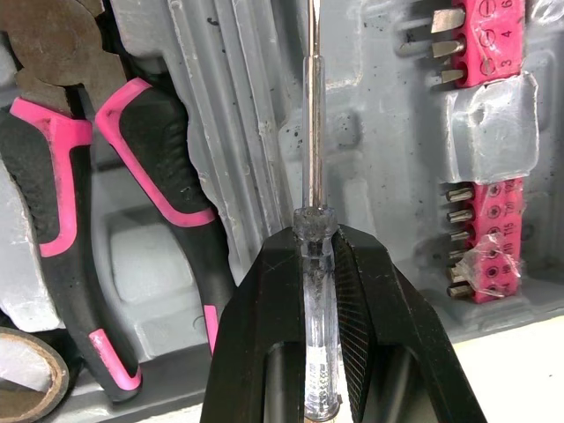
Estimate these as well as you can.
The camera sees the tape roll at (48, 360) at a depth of 11.8 centimeters.
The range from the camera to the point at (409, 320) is 6.3 centimeters.
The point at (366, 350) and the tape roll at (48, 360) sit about 11.4 centimeters from each other.
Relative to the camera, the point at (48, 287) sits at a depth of 10.8 centimeters.
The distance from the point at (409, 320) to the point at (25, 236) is 10.8 centimeters.
